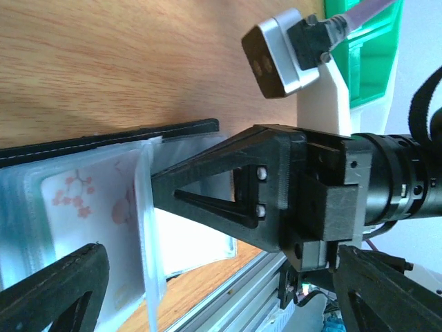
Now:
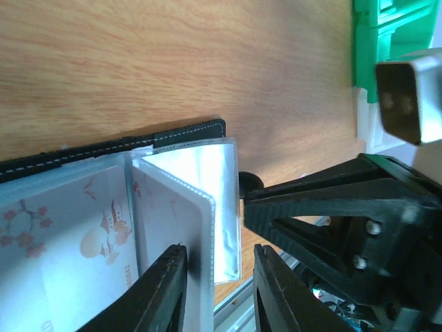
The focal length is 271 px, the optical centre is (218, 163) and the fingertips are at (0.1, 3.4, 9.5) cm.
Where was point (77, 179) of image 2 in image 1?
[110, 157]
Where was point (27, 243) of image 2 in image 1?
[79, 205]
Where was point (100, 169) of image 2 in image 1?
[125, 151]
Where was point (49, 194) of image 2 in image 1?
[93, 167]
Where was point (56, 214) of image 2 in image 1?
[97, 183]
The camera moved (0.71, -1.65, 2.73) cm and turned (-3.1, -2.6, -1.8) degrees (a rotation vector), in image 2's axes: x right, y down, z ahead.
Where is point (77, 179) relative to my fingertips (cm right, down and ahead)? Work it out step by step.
Match in image 1: (110, 157)
Lens distortion: small
Without the rotation = (110, 157) rotated by (3.1, 2.6, 1.8) degrees = (124, 139)
Disparity in x = 124 − 77 = 47 px
Pixels from centre = 124 − 218 = -94 px
Depth = (focal length × move right − pixels from centre × move ahead) / disparity = (271 × 0.71 − (-94) × 2.73) / 47 = (192.41 − (-256.62)) / 47 = 449.03 / 47 = 9.6 cm
Right of the camera = (x − centre x) × depth / focal length = (77 − 218) × 9.6 / 271 = -5.0 cm
Down from the camera = (y − centre y) × depth / focal length = (179 − 163) × 9.6 / 271 = 0.6 cm
Offset = (right, down, depth) − fingertips = (-5.0, 0.6, 9.6) − (0.1, 3.4, 9.5) = (-5.1, -2.8, 0.1) cm
Would the fingertips close on that exact spot? no
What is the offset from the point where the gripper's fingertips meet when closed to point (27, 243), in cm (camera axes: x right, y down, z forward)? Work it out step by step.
Match in image 1: (79, 205)
Lens distortion: small
Without the rotation = (79, 205) rotated by (3.1, 2.6, 1.8) degrees = (94, 185)
Disparity in x = 94 − 27 = 67 px
Pixels from centre = 94 − 218 = -124 px
Depth = (focal length × move right − pixels from centre × move ahead) / disparity = (271 × 0.71 − (-124) × 2.73) / 67 = (192.41 − (-338.52)) / 67 = 530.93 / 67 = 7.9 cm
Right of the camera = (x − centre x) × depth / focal length = (27 − 218) × 7.9 / 271 = -5.6 cm
Down from the camera = (y − centre y) × depth / focal length = (243 − 163) × 7.9 / 271 = 2.3 cm
Offset = (right, down, depth) − fingertips = (-5.6, 2.3, 7.9) − (0.1, 3.4, 9.5) = (-5.7, -1.1, -1.6) cm
Would the fingertips close on that exact spot? no
